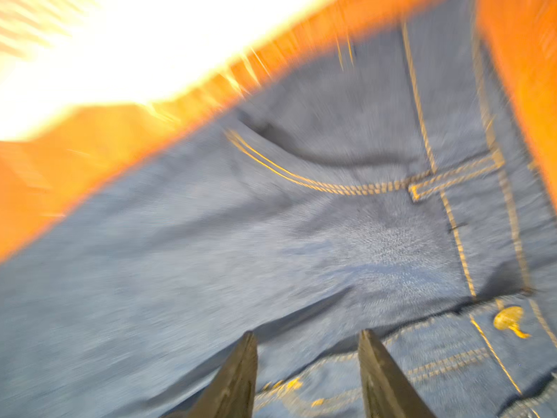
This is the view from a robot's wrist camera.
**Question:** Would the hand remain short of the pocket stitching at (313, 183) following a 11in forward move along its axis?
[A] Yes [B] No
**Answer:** [B] No

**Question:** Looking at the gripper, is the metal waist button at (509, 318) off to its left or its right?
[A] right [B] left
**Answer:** [A] right

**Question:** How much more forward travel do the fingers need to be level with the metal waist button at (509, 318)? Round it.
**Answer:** 2in

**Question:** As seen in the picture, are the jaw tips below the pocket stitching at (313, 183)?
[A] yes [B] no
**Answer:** [A] yes

